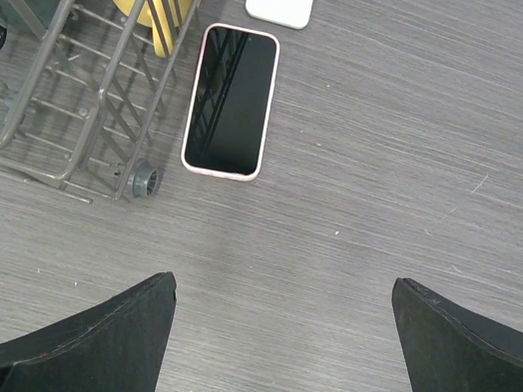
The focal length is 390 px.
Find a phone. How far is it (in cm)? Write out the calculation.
Location: (224, 139)
Opposite edges: (217, 175), (244, 29)
Size in pixels = √((244 - 217)² + (175 - 29)²) = 148 px
Physical size ≈ 15.1 cm
Depth = focal length · physical size / size in pixels = 390 · 15.1 / 148 = 39.8 cm
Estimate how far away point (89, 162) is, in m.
0.365
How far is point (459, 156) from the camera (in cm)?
41.5
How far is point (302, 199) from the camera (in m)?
0.388
